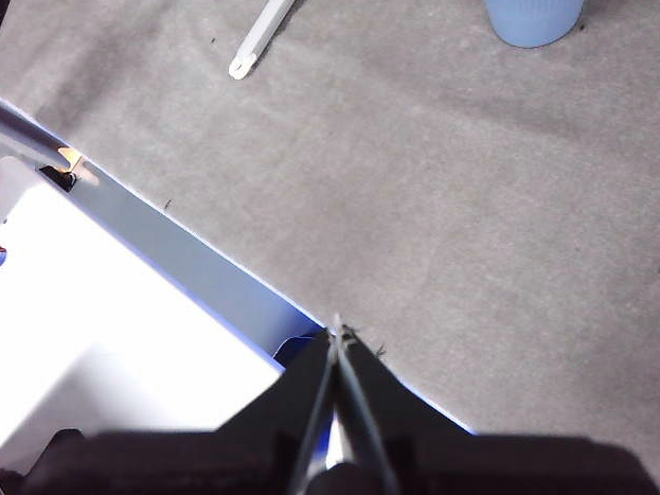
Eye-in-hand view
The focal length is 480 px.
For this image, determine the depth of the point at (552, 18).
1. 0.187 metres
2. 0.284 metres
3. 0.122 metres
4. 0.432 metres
2
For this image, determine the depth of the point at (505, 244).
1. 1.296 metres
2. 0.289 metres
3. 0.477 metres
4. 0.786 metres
2
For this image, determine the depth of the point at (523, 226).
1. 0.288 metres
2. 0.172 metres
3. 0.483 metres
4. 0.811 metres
1
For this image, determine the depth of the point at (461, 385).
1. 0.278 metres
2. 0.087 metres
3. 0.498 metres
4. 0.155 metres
1
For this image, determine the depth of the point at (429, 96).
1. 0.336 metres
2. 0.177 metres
1
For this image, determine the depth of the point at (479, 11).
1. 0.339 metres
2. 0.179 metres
1
